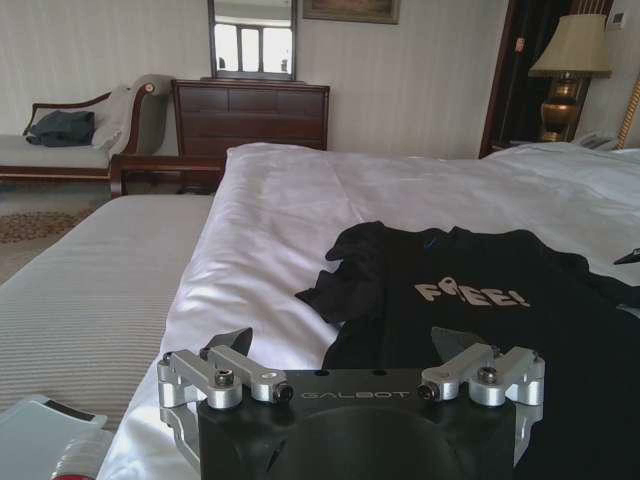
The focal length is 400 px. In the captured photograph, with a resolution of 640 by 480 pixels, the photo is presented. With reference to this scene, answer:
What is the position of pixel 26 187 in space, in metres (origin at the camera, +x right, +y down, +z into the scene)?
(-2.414, -0.473, 3.184)

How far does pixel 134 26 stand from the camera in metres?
3.094

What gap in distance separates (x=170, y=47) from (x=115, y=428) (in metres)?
3.378

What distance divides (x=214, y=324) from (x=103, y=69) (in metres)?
3.532

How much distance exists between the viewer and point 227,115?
2976 millimetres

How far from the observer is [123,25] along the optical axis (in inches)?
121.47

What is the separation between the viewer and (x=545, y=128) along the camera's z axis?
99.42 inches

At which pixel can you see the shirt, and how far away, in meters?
[501,320], 0.509 meters

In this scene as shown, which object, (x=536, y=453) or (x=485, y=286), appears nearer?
(x=536, y=453)

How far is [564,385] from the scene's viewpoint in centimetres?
39.9

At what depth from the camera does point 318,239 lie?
731mm

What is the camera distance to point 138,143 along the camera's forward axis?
9.056 feet

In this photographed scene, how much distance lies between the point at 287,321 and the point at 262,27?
10.865ft

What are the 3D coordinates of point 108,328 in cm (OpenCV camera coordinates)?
(-40.2, 15.7, 73.7)

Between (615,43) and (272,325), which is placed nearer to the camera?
(272,325)

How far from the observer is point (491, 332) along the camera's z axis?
0.479m

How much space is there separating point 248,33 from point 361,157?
2.282 metres

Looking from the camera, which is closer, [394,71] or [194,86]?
[194,86]
